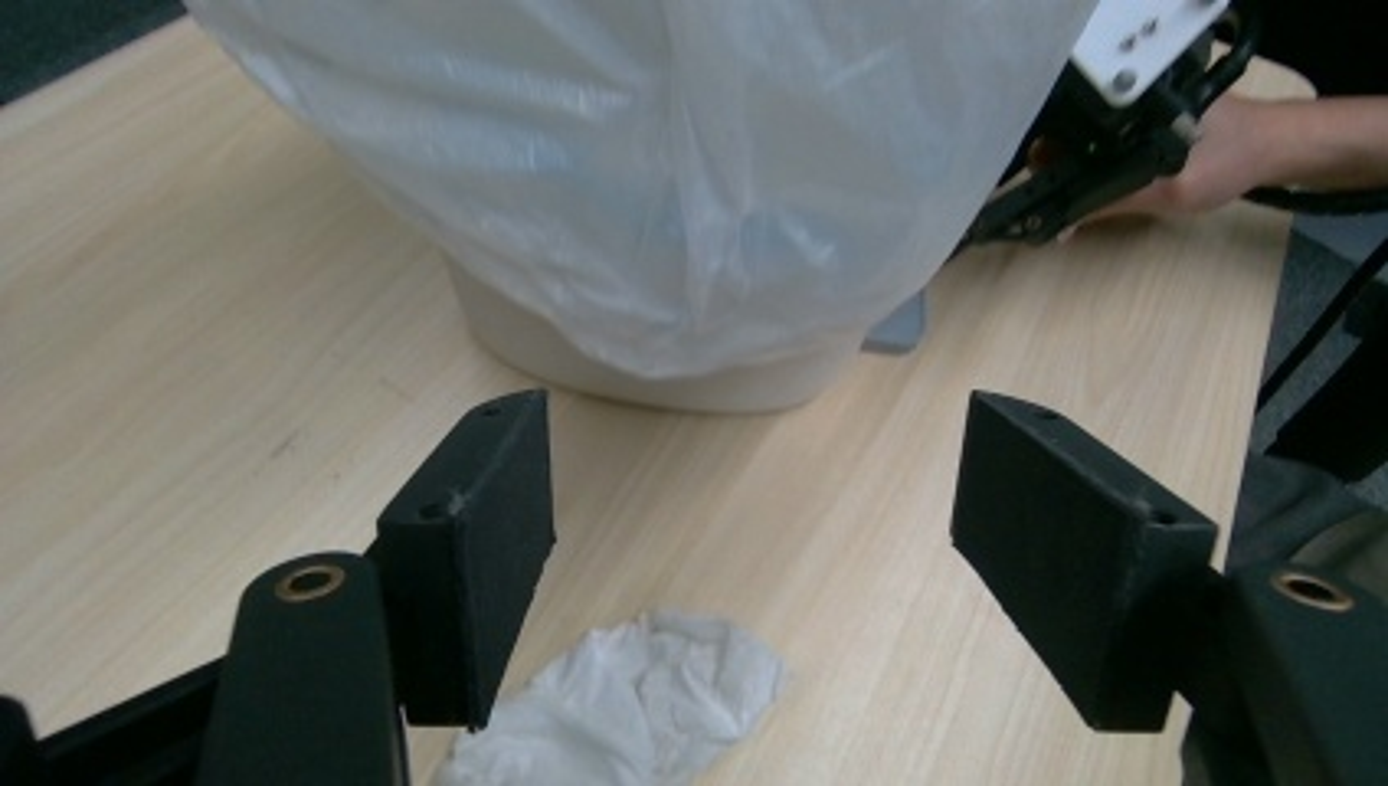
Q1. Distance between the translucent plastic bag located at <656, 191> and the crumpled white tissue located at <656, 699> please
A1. 16.8 centimetres

